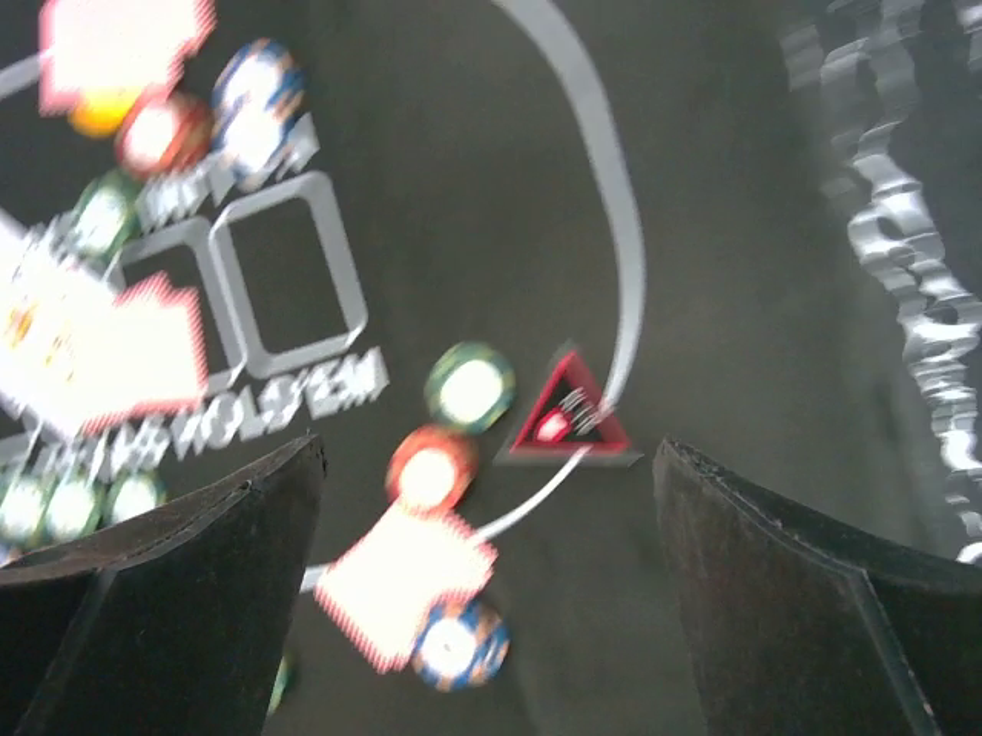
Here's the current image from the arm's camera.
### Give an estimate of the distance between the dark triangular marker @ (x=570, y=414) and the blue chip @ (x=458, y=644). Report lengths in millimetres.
about 135 millimetres

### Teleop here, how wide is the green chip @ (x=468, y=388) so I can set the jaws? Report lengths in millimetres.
about 51 millimetres

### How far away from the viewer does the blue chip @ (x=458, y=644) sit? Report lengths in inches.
about 12.4 inches

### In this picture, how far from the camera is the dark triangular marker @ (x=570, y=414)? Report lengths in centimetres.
about 30.7 centimetres

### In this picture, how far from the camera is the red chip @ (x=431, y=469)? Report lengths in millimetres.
about 309 millimetres

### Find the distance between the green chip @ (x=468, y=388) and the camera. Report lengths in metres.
about 0.313 metres

